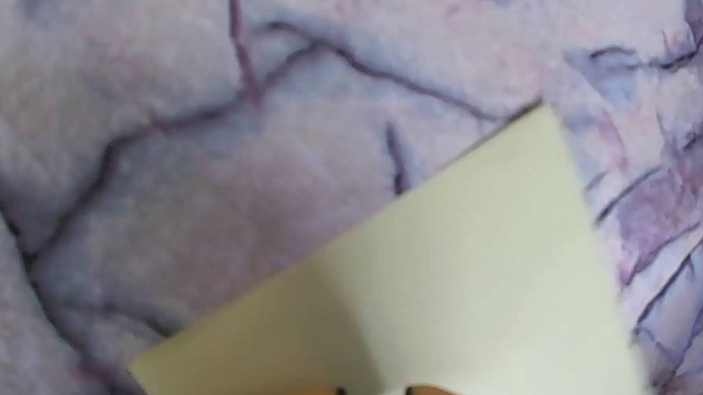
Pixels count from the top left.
<question>Relative to my gripper, is the paper seen at (477, 287) on the left or the right?</question>
<answer>right</answer>
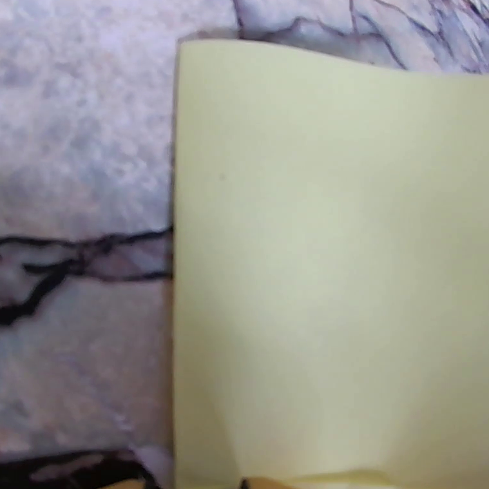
<question>Relative to my gripper, is the paper seen at (385, 296) on the left or the right?</question>
<answer>right</answer>
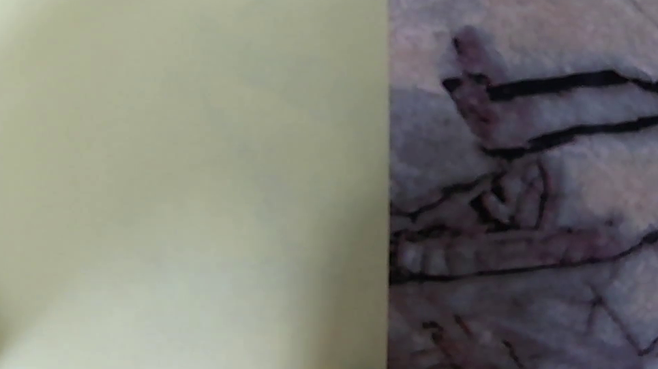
<question>Relative to my gripper, is the paper sheet seen at (181, 118) on the left or the right?</question>
<answer>left</answer>
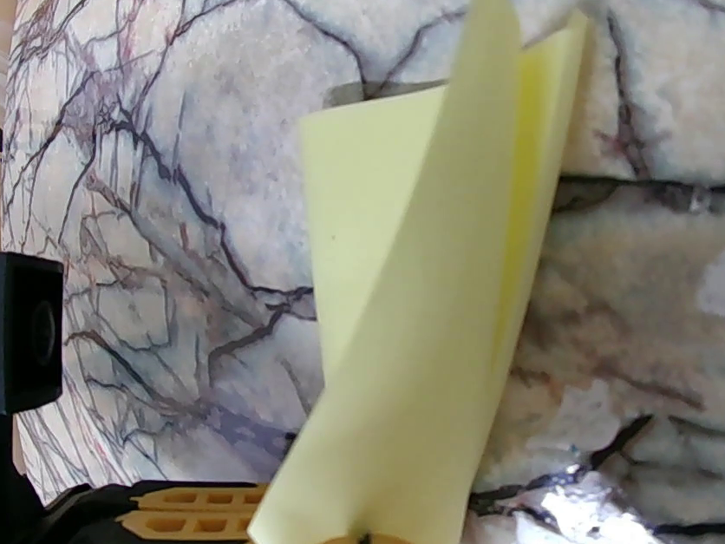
<question>Relative to my gripper, is the paper seen at (443, 321) on the left or the right?</question>
<answer>right</answer>
